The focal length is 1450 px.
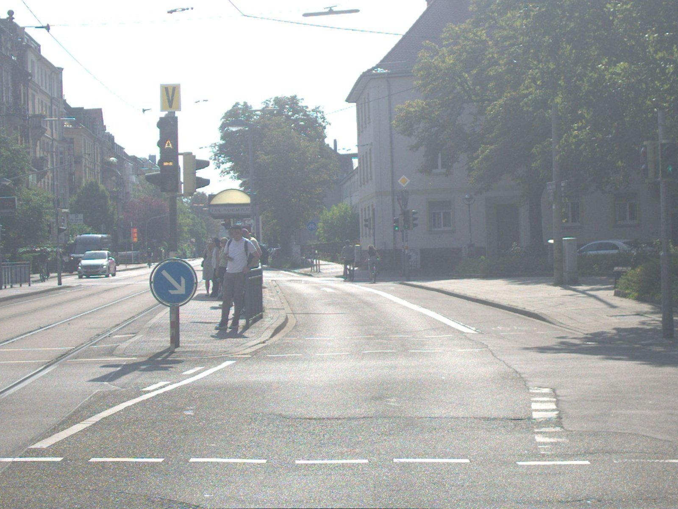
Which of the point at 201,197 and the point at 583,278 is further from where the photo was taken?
the point at 583,278

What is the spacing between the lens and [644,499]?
854cm

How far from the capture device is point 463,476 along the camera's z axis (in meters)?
9.41

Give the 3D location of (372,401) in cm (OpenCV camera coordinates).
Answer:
(32, 138, 1382)

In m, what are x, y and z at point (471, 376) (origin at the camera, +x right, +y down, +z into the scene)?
(1.50, 1.36, 16.45)

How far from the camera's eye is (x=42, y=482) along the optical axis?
361 inches

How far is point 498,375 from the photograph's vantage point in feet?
54.3

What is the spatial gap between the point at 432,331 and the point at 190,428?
1419 centimetres

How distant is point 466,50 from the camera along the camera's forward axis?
65.6 metres

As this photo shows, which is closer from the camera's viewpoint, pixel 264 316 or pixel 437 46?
pixel 264 316

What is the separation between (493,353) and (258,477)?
36.1 feet

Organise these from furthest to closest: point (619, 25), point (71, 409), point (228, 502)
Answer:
1. point (619, 25)
2. point (71, 409)
3. point (228, 502)

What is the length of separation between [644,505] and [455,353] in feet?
38.9

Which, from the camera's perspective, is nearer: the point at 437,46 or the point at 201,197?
the point at 201,197

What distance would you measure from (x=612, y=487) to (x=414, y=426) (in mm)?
3184

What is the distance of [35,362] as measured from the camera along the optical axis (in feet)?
62.2

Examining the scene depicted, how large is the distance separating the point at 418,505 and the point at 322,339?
15036 millimetres

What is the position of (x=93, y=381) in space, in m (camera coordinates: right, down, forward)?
(-2.72, 1.39, 16.03)

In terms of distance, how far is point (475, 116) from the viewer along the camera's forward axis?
74.7 m

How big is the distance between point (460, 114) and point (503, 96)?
21.0 ft

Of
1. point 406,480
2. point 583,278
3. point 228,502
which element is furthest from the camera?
point 583,278

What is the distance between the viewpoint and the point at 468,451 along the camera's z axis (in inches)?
415

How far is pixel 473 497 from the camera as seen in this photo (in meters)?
8.61
